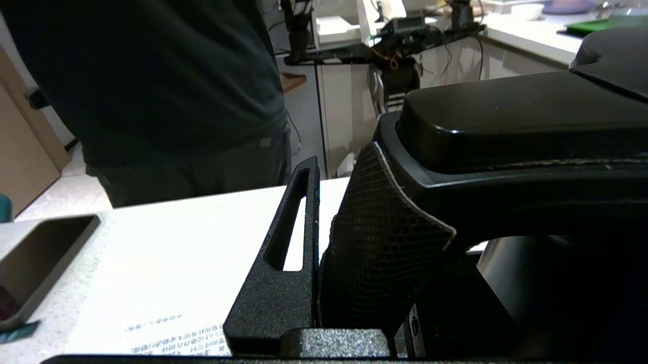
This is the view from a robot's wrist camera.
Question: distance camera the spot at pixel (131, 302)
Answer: 32 centimetres

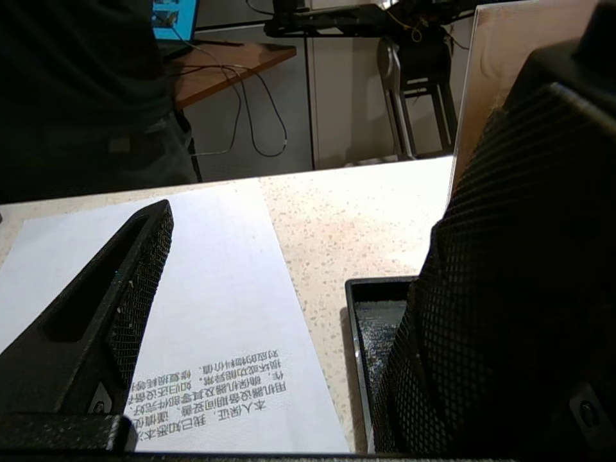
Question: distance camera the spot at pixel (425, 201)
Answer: 37 centimetres

